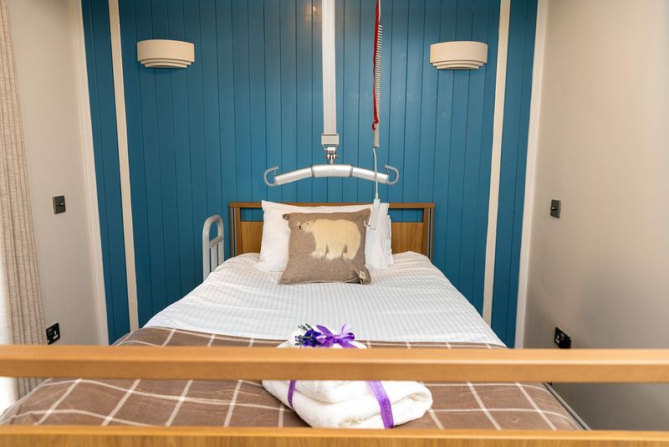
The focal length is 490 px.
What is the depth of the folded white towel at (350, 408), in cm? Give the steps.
Endpoints: (268, 393), (432, 394)
Physical span: about 38.1 cm
Span in the image = sqrt((432 - 268)^2 + (394 - 393)^2) = 164 px
Distance = focal length * physical span / span in the image = 490 * 38.1 / 164 = 113.8 cm
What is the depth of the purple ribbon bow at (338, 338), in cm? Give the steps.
Endpoints: (317, 336), (355, 337)
Physical span: about 10.2 cm
Span in the image = sqrt((355 - 317)^2 + (337 - 336)^2) = 38 px
Distance = focal length * physical span / span in the image = 490 * 10.2 / 38 = 131.5 cm
